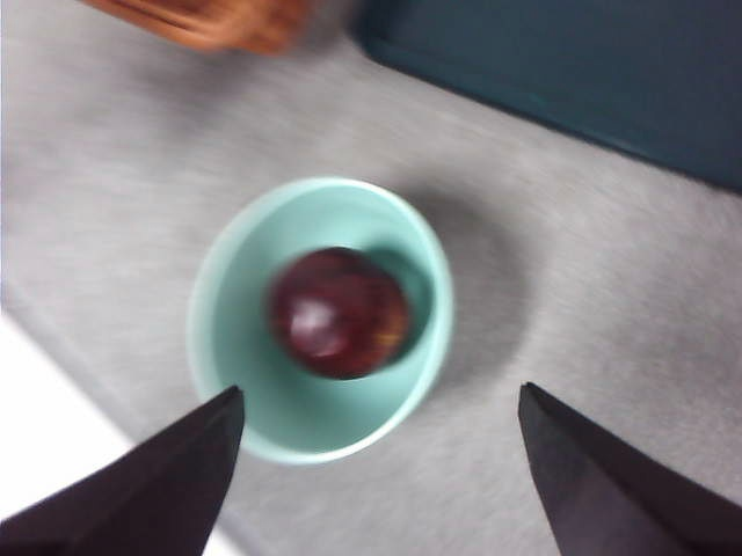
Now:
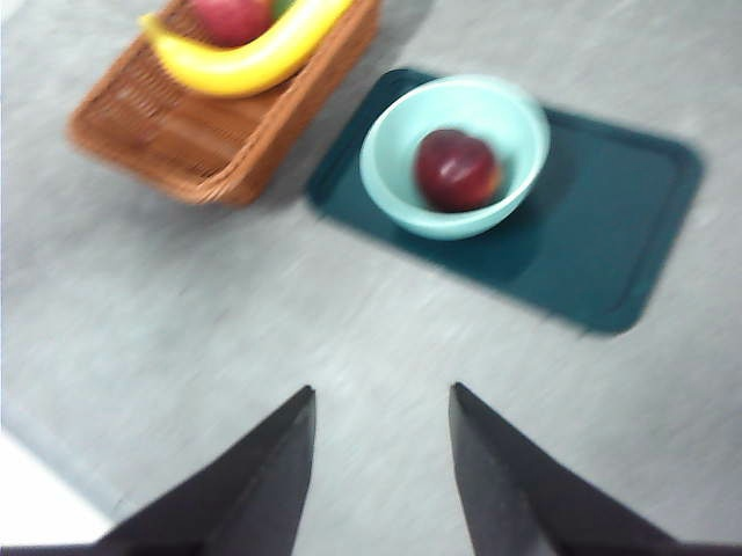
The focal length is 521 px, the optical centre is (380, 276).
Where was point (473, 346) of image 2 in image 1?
[594, 241]
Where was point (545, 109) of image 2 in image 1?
out of view
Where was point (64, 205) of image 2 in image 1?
[76, 68]
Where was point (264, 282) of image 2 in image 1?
[304, 154]
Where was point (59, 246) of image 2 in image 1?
[75, 118]
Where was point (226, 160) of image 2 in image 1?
out of view
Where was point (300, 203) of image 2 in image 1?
[347, 44]
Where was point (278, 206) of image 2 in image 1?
[319, 48]
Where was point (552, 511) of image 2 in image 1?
on the gripper
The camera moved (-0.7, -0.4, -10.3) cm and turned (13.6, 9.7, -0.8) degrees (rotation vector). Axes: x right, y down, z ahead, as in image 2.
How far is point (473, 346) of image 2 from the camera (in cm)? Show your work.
In image 1: (594, 241)
Lens distortion: small
Corrected for the turn = (594, 241) rotated by (-13.6, -9.7, 0.8) degrees = (498, 367)
Disparity in x = 498 - 473 = 25 px
Pixels from centre = 498 - 380 = 118 px
Depth = (focal length * move right - pixels from centre * move ahead) / disparity = (521 * (-0.7) - 118 * (-10.3)) / 25 = (-364.7 - (-1215.4)) / 25 = 850.7 / 25 = 34.0 cm
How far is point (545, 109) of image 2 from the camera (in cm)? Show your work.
In image 1: out of view, so can't triangulate
Depth ~ 41.6 cm
